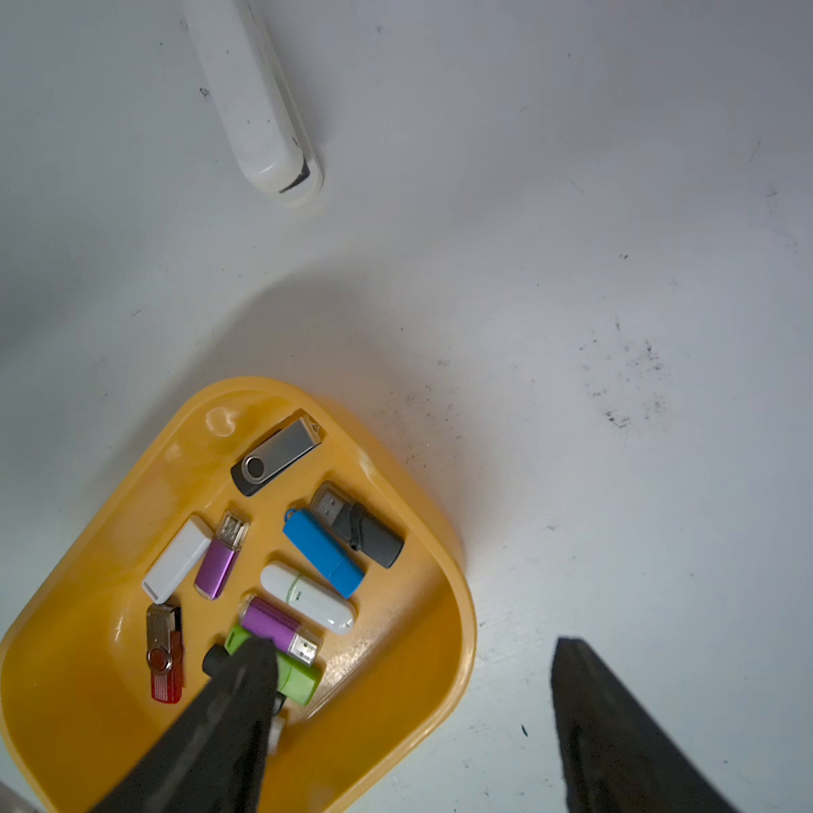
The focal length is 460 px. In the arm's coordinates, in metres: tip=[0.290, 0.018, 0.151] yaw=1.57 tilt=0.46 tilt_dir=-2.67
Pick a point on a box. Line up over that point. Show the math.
Box: at (385, 740)
Spot straight below the gripper: (448, 535)
Error right in the image ≈ -0.028 m
Error up in the image ≈ -0.092 m
Image right, in the arm's axes = (cos(yaw), sin(yaw)) = (cos(1.57), sin(1.57)) = (0.001, 1.000)
Image up, in the arm's axes = (-sin(yaw), cos(yaw)) = (-1.000, 0.001)
Move = error right · image right + error up · image up = -0.028 · (0.001, 1.000) + (-0.092) · (-1.000, 0.001) = (0.092, -0.028) m
Target = tip + move = (0.290, 0.018) + (0.092, -0.028) = (0.382, -0.010) m
Length of the move = √(0.092² + (-0.028)²) = 0.096 m
Already lined up (within 0.02 m)? 0.096 ≥ 0.02, so no
